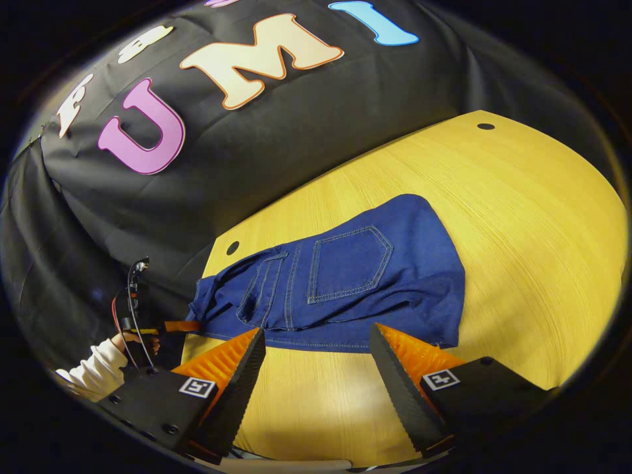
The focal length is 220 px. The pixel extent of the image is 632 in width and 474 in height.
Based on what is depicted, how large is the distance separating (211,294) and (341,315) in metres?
0.346

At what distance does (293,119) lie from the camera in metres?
0.470

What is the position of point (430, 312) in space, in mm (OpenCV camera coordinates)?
(129, 94, 197)

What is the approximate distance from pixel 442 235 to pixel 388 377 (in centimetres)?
21.8

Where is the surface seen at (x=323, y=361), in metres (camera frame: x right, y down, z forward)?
(0.011, 0.197, 0.250)

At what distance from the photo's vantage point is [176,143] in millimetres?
434

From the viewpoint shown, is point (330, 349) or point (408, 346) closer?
point (408, 346)

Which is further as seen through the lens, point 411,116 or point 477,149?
point 411,116

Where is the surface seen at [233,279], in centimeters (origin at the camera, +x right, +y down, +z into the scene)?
(-19.1, 11.1, 45.4)

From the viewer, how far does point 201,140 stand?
17.87 inches

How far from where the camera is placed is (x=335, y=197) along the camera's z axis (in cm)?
50.5

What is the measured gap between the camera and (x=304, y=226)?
493 mm

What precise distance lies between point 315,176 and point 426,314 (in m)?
0.540

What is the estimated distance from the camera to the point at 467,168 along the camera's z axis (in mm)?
328

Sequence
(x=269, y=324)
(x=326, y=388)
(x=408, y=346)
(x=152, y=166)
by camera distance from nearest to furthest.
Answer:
(x=408, y=346) < (x=326, y=388) < (x=269, y=324) < (x=152, y=166)

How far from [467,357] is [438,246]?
161 mm

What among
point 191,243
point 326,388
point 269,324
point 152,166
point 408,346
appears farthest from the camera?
point 191,243

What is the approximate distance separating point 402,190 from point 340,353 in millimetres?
354

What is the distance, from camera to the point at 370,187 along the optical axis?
18.06 inches

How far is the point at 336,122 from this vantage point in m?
0.492

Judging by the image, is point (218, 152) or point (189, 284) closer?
point (218, 152)

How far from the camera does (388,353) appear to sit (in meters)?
0.096

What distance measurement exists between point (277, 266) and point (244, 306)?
10.5 cm
